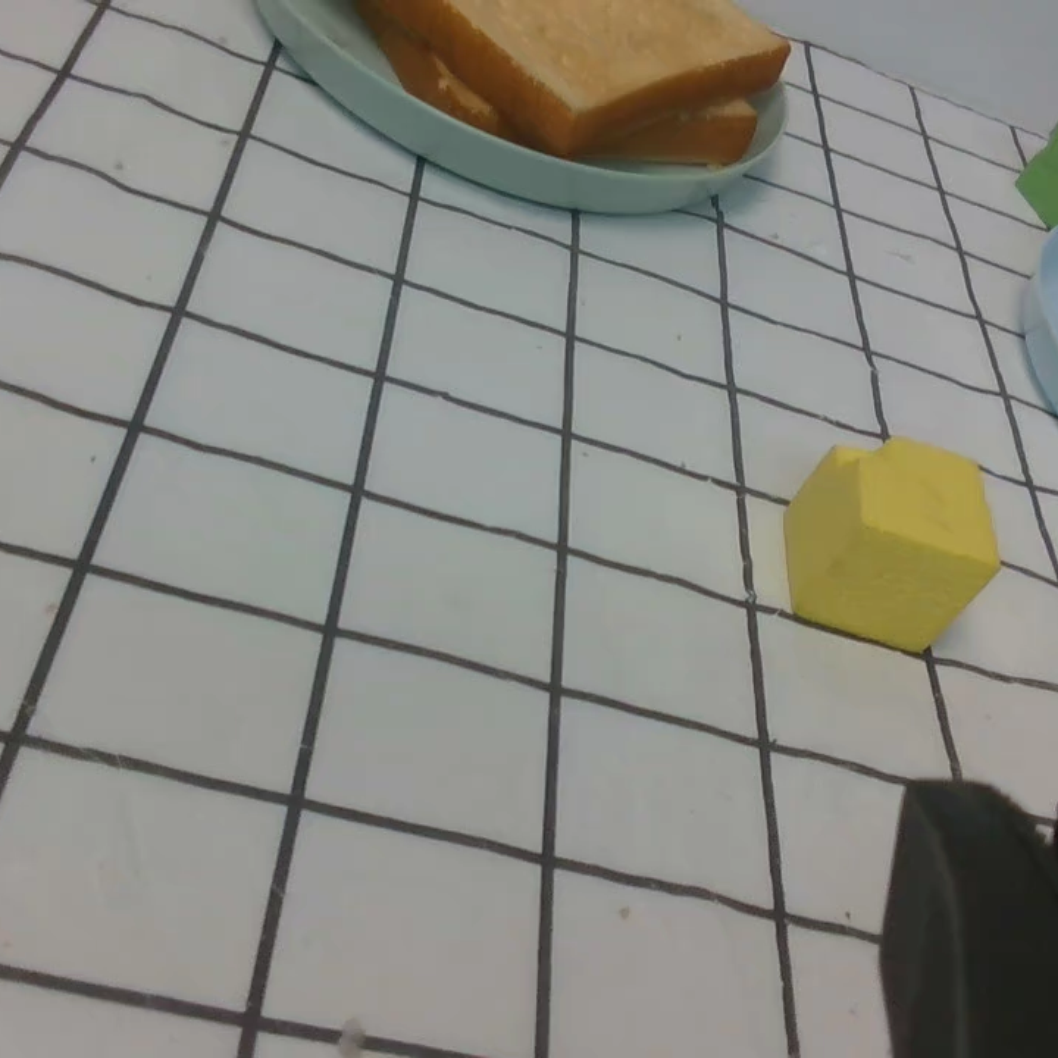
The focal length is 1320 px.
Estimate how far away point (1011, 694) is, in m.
0.32
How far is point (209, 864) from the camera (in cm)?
22.1
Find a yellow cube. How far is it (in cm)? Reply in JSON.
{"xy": [888, 545], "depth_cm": 29.6}
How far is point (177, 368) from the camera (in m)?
0.29
